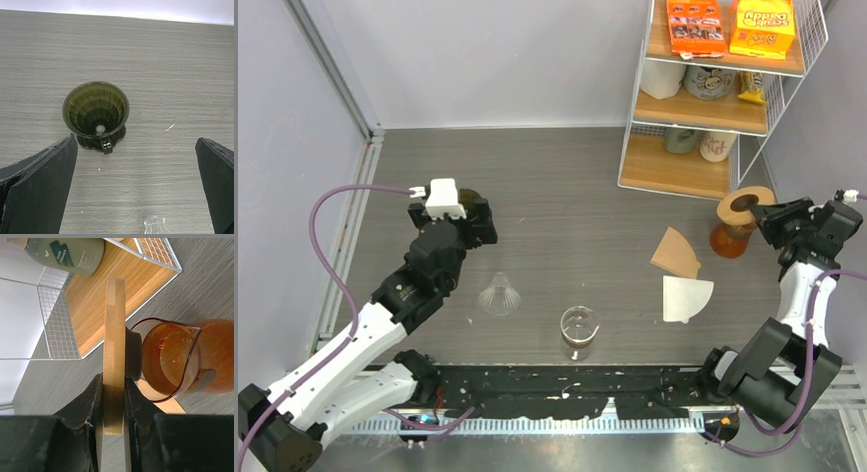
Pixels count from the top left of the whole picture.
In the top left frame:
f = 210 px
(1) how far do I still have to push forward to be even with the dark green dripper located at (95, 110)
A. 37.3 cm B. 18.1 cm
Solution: B
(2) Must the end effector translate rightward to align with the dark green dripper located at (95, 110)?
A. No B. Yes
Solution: A
